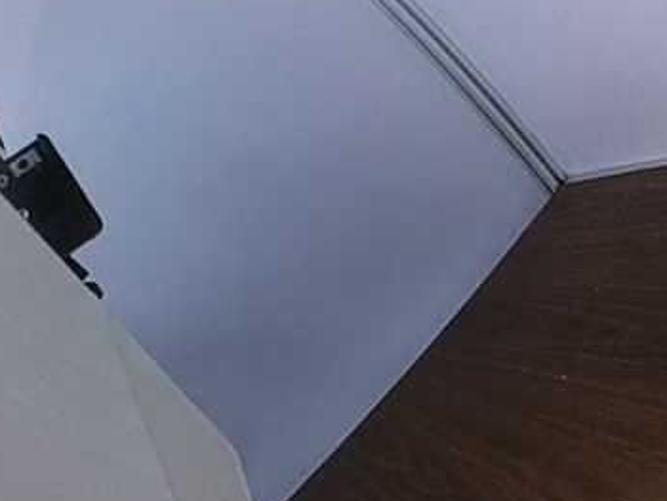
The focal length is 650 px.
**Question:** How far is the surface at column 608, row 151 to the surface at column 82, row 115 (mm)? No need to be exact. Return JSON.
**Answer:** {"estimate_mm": 658}

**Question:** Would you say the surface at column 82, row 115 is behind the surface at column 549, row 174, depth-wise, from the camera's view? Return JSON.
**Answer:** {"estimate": false}

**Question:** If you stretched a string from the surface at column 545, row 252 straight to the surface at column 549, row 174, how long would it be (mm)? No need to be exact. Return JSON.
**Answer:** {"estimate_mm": 196}

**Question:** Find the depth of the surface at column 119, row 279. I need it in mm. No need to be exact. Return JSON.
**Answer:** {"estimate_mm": 741}

